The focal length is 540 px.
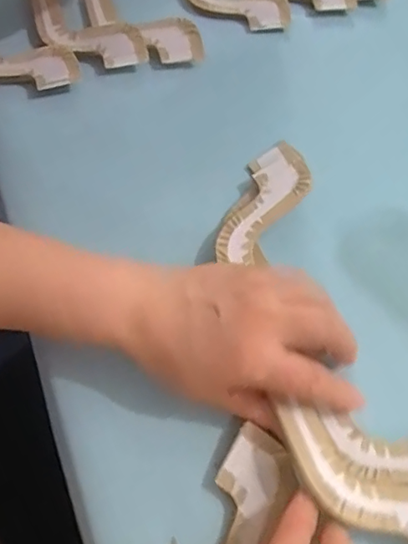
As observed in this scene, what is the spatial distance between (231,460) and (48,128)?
311mm

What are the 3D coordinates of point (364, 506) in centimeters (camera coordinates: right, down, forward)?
(8.3, 12.1, 27.9)

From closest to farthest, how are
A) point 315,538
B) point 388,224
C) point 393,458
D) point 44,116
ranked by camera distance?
point 315,538 < point 393,458 < point 388,224 < point 44,116

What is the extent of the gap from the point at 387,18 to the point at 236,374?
1.203 ft

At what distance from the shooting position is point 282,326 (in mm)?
292

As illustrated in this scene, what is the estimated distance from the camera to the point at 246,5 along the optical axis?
47.1 centimetres

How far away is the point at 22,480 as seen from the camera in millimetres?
480

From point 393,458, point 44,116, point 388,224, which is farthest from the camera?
point 44,116

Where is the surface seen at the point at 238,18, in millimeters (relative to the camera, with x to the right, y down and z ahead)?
(31, -230, 477)

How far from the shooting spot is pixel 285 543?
0.261m

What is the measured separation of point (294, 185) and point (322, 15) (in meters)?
0.203

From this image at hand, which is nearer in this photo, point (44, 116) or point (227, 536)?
point (227, 536)

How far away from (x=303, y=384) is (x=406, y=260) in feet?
0.459

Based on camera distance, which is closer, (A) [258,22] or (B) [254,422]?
(B) [254,422]

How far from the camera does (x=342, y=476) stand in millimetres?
286

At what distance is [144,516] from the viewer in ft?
1.001

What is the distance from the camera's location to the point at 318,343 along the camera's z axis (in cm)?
29.8

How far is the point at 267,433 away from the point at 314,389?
0.043 meters

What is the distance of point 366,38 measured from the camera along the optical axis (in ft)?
1.502

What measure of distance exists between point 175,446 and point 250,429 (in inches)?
1.77

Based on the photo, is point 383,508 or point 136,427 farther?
point 136,427

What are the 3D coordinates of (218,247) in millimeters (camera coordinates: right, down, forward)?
(10, -16, 361)

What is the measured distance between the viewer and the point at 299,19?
0.473 meters
